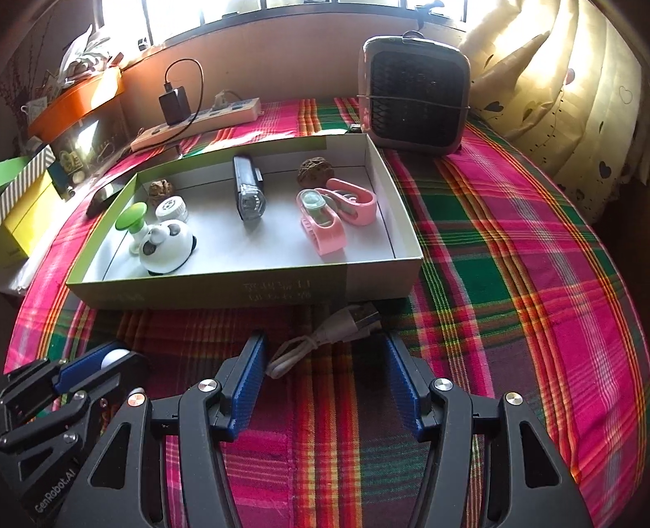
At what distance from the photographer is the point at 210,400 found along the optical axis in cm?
6.7

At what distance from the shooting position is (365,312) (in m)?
0.12

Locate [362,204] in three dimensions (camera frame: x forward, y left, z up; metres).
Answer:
(0.179, -0.027, 0.043)

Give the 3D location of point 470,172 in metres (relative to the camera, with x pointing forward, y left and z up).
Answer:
(0.232, -0.158, 0.101)

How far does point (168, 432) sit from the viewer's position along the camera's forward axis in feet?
0.19

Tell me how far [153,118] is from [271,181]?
52.3 cm

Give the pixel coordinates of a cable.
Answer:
(320,342)

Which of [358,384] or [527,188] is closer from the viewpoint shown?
[358,384]

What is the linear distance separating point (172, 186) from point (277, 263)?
0.14 metres

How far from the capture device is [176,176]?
8.46 inches

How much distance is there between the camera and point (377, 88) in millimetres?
205

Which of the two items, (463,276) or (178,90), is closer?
(463,276)

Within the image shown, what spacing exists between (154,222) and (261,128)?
0.694ft

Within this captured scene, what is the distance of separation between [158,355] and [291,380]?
0.277 feet

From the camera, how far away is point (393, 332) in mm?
110

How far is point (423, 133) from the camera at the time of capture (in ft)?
0.74

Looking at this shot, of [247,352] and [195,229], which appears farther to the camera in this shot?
[195,229]

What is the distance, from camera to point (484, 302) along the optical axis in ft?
0.45
